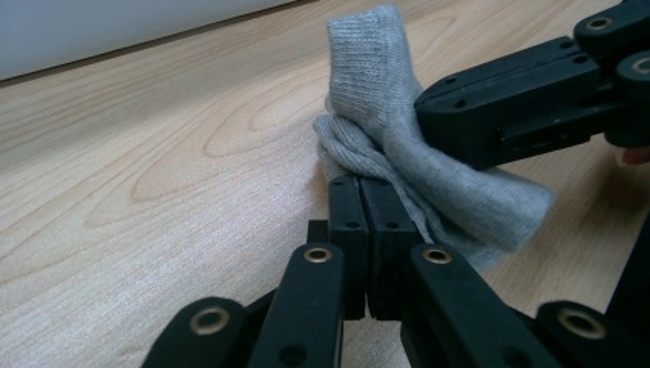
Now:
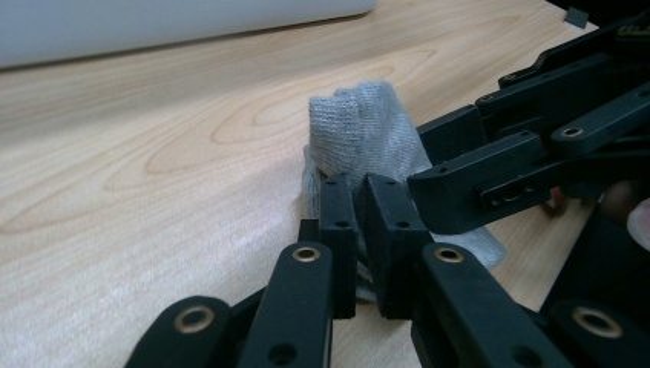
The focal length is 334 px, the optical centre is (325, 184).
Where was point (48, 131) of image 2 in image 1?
[21, 160]
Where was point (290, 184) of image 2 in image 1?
[296, 200]
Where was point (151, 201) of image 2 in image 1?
[139, 235]
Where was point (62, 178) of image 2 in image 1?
[39, 216]
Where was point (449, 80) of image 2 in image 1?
[474, 52]
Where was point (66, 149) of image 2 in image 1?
[43, 180]
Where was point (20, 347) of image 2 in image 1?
out of view
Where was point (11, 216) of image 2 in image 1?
out of view
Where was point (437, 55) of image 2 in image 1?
[458, 23]
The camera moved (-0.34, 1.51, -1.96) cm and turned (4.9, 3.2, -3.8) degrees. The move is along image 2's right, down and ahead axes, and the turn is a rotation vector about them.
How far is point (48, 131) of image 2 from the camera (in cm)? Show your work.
Match in image 1: (21, 160)
Lens distortion: small
With the camera's turn undone = (21, 160) rotated by (-4.9, -3.2, 3.8) degrees = (-12, 166)
Disparity in x = -12 - 48 = -60 px
Pixels from centre = -12 - 325 = -337 px
Depth = (focal length * move right - pixels from centre * move ahead) / disparity = (334 * (-0.34) - (-337) * (-1.96)) / (-60) = (-113.56 - 660.52) / (-60) = -774.08 / (-60) = 12.9 cm
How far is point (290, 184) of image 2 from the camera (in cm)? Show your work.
Match in image 1: (296, 200)
Lens distortion: small
With the camera's turn undone = (296, 200) rotated by (-4.9, -3.2, 3.8) degrees = (275, 226)
Disparity in y = 226 - 184 = 42 px
Pixels from centre = 226 - 184 = 42 px
Depth = (focal length * move down - pixels from centre * move ahead) / disparity = (334 * 1.51 - 42 * (-1.96)) / 42 = (504.34 - (-82.32)) / 42 = 586.66 / 42 = 14.0 cm
